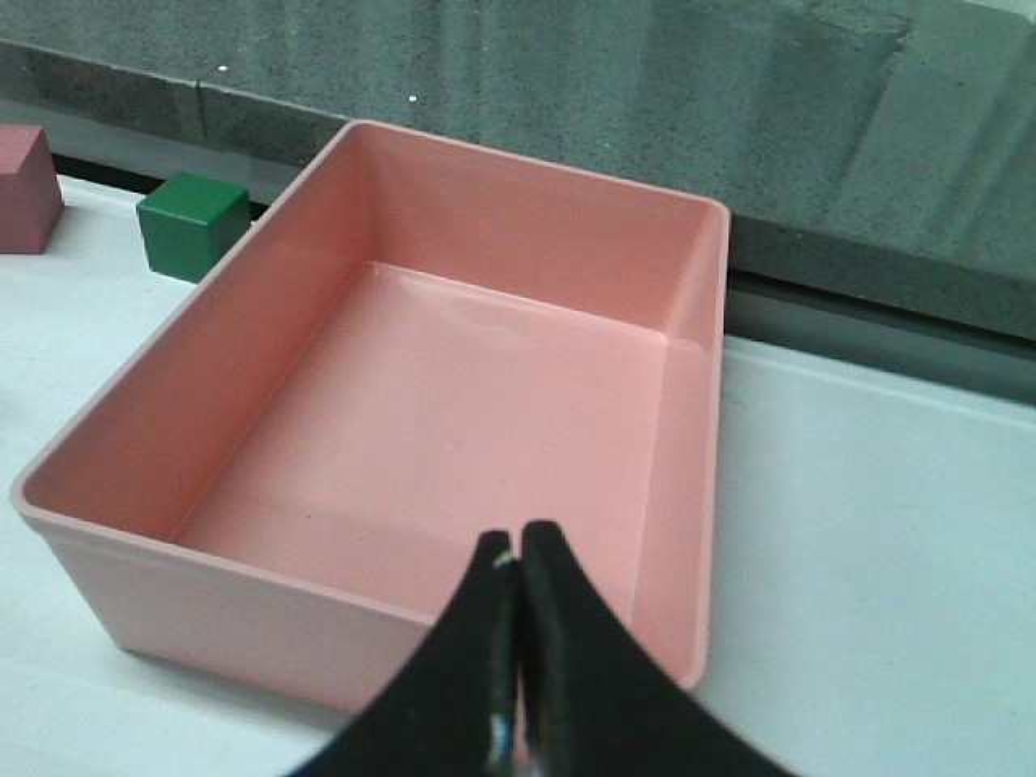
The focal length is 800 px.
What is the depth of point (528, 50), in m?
0.647
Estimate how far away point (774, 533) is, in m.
0.431
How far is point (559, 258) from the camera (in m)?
0.524
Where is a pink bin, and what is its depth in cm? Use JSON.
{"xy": [458, 339], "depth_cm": 50.8}
